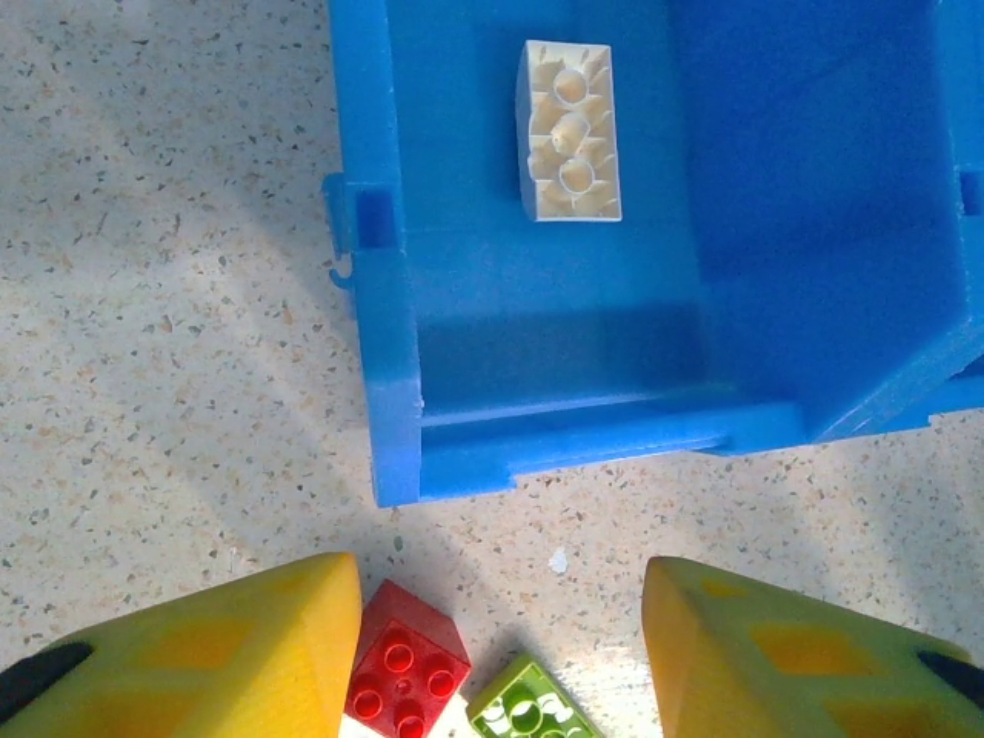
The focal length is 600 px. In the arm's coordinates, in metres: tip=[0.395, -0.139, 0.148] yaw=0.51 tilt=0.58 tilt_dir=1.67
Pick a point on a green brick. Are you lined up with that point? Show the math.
Green brick: pixel (525, 706)
Spot straight below the gripper: (431, 503)
Offset right in the image ≈ 0.043 m
Offset up in the image ≈ -0.086 m
Image right, in the arm's axes = (cos(yaw), sin(yaw)) = (cos(0.51), sin(0.51)) = (0.873, 0.488)
Image up, in the arm's axes = (-sin(yaw), cos(yaw)) = (-0.488, 0.873)
Move = offset right × image right + offset up × image up = 0.043 × (0.873, 0.488) + (-0.086) × (-0.488, 0.873) = (0.080, -0.054) m
New position = tip + move = (0.395, -0.139) + (0.080, -0.054) = (0.475, -0.193) m
Length of the move = √(0.080² + (-0.054)²) = 0.097 m
Lined up (within 0.02 m)? 0.097 ≥ 0.02, so no
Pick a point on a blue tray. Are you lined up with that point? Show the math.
Blue tray: pixel (780, 292)
Spot straight below the gripper: (431, 503)
Offset right in the image ≈ 0.118 m
Offset up in the image ≈ 0.066 m
Image right, in the arm's axes = (cos(yaw), sin(yaw)) = (cos(0.51), sin(0.51)) = (0.873, 0.488)
Image up, in the arm's axes = (-sin(yaw), cos(yaw)) = (-0.488, 0.873)
Move = offset right × image right + offset up × image up = 0.118 × (0.873, 0.488) + 0.066 × (-0.488, 0.873) = (0.071, 0.115) m
New position = tip + move = (0.395, -0.139) + (0.071, 0.115) = (0.466, -0.024) m
Length of the move = √(0.071² + 0.115²) = 0.135 m
Lined up (within 0.02 m)? 0.135 ≥ 0.02, so no
